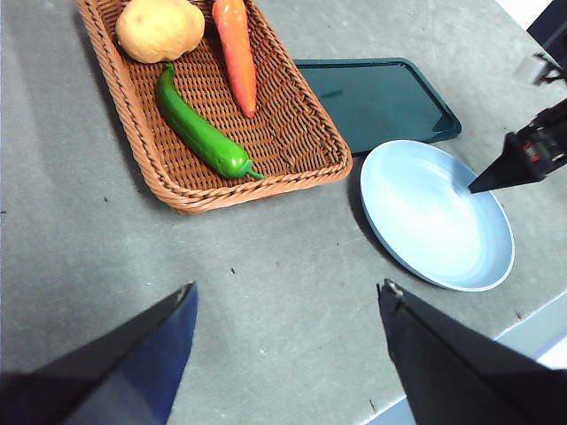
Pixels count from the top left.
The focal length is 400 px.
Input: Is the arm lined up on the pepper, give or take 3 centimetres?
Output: no
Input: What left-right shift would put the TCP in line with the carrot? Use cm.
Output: 5.6 centimetres left
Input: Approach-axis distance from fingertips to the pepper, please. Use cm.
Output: ~24.9 centimetres
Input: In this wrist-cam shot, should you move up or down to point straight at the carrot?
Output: up
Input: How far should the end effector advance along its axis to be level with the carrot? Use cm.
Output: ~34.6 centimetres
